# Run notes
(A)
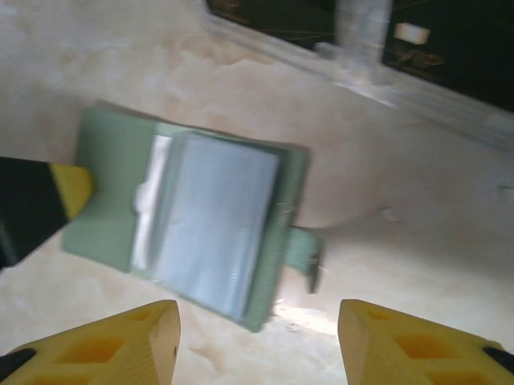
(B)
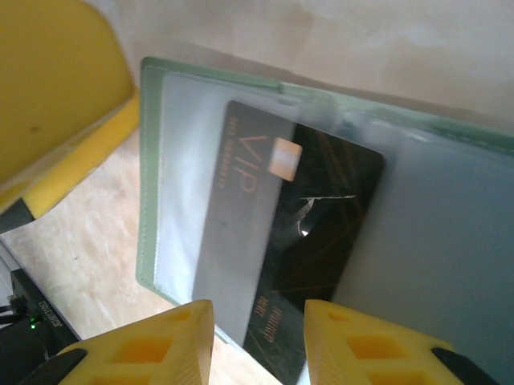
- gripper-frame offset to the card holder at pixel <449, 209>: Right by 4.6 cm / up by 3.7 cm / back by 0.2 cm
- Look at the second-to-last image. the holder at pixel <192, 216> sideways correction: Left by 4.1 cm
